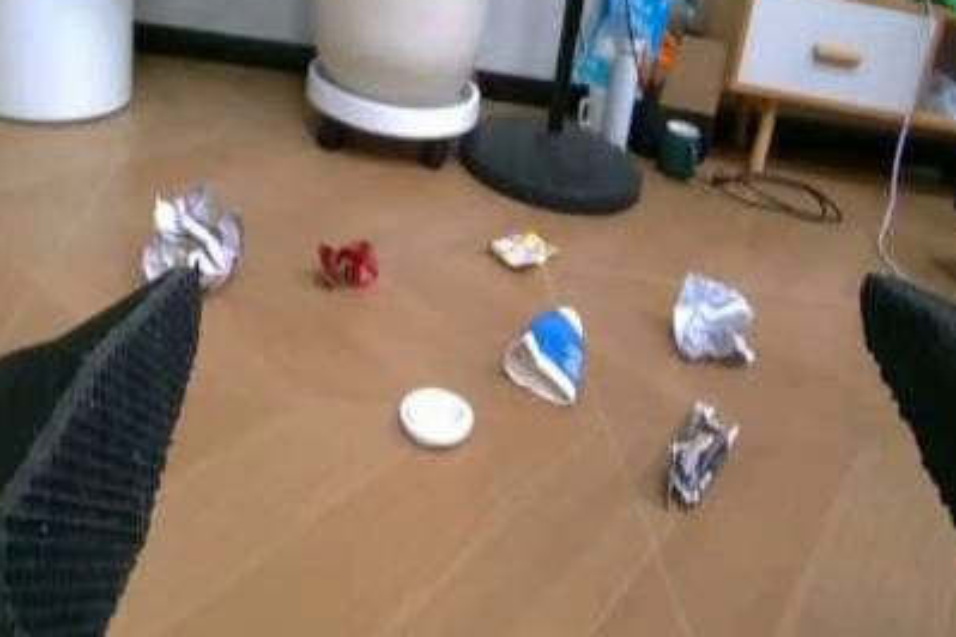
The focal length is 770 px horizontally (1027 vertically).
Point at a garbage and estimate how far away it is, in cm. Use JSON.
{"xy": [712, 314], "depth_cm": 122.1}
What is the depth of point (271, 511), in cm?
84.1
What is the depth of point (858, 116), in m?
1.937
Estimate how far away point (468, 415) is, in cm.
99.8
